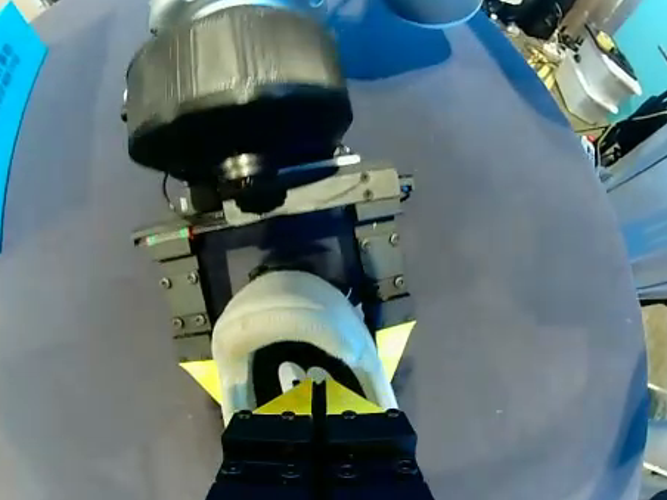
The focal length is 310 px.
How much farther away does point column 102, row 108 sit than point column 161, row 257?
a: 0.097 meters
b: 0.137 meters
Answer: a
how far away is point column 236, row 279 from the camera in this shot
a: 0.408 meters
b: 0.845 meters
c: 1.747 meters
d: 0.197 meters
Answer: d
Depth check: which is nearer the camera, point column 279, row 176 or point column 247, row 456?
a: point column 247, row 456
b: point column 279, row 176
Answer: a
